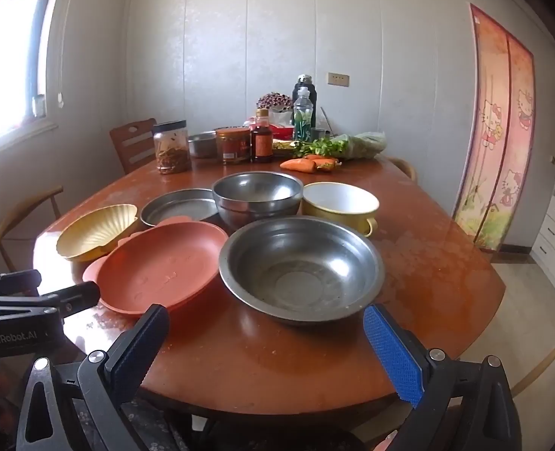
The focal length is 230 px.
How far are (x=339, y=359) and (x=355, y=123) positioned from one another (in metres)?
1.376

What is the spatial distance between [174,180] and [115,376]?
1.740 ft

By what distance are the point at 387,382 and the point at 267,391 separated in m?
0.092

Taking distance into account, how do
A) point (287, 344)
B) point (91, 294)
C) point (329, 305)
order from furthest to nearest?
point (329, 305) → point (287, 344) → point (91, 294)

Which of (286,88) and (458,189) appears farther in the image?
(458,189)

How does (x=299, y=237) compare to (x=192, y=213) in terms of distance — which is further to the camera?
(x=192, y=213)

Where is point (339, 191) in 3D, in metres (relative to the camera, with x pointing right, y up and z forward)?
(0.100, 0.055, 0.364)

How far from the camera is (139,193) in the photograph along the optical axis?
1.495 ft

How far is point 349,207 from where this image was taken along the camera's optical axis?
1.174ft

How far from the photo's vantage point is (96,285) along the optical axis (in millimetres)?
127

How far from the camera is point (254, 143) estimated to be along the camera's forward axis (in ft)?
2.022

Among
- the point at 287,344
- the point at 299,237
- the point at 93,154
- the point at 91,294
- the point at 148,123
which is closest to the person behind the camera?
the point at 91,294

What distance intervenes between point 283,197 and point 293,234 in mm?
79

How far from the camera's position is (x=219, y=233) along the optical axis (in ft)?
0.859

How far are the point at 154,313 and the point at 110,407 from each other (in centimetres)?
5.7

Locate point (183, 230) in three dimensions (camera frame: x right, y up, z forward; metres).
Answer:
(-0.119, -0.006, 0.277)

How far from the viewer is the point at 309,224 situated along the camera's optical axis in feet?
0.856

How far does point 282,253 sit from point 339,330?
10.7 centimetres

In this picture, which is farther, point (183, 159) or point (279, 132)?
point (279, 132)

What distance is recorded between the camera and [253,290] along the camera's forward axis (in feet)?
0.705

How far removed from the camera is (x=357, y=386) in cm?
13.5

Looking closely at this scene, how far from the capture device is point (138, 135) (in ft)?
3.831

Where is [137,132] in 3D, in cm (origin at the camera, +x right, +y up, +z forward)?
(-85.0, 58.7, 116.0)
